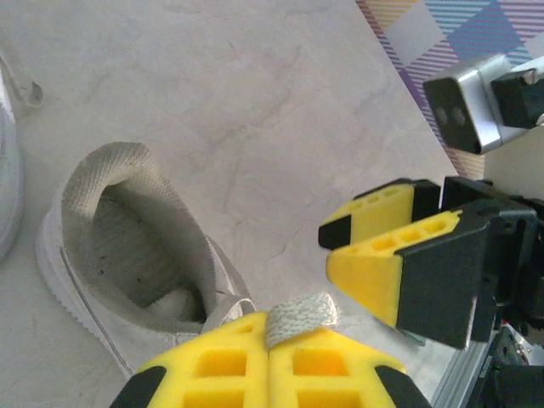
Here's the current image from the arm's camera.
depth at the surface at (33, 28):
266 millimeters
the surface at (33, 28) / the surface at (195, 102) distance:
140 millimeters
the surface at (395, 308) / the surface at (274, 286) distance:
176 millimeters
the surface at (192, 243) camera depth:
189 millimeters
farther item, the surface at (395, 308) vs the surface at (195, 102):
The surface at (195, 102)
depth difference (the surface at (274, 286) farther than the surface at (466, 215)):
163 millimeters
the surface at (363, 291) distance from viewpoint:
150 millimeters
